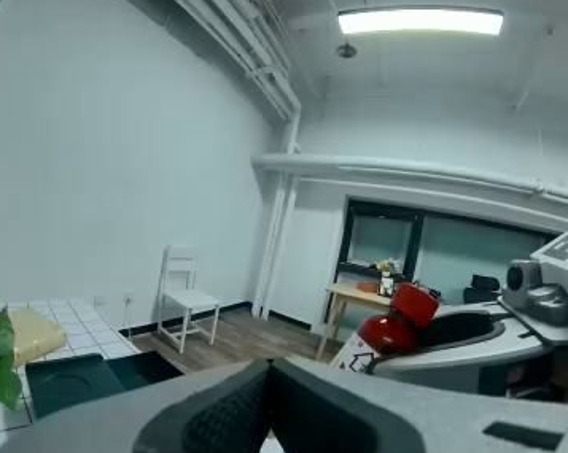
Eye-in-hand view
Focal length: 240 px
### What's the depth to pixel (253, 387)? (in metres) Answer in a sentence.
The camera is 0.08 metres from pixel (253, 387).

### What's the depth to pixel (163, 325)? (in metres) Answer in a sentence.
The camera is 2.05 metres from pixel (163, 325).

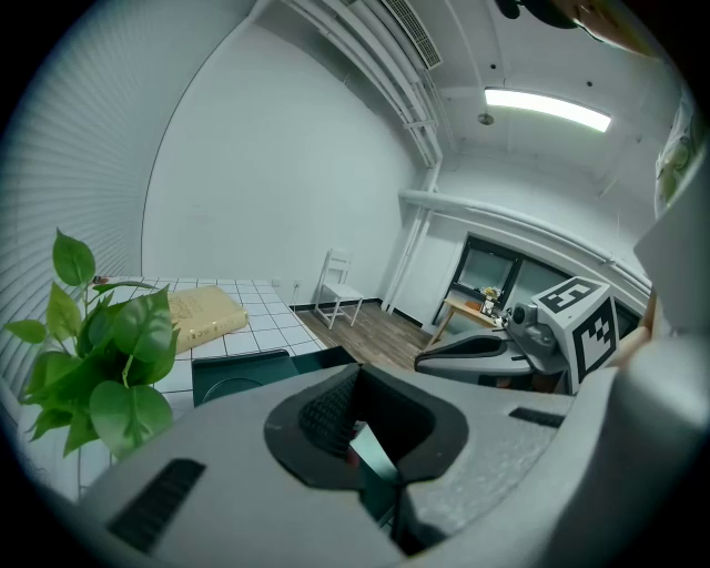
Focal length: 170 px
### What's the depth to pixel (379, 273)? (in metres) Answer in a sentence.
The camera is 2.98 metres from pixel (379, 273).

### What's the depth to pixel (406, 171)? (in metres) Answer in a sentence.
The camera is 2.40 metres from pixel (406, 171).

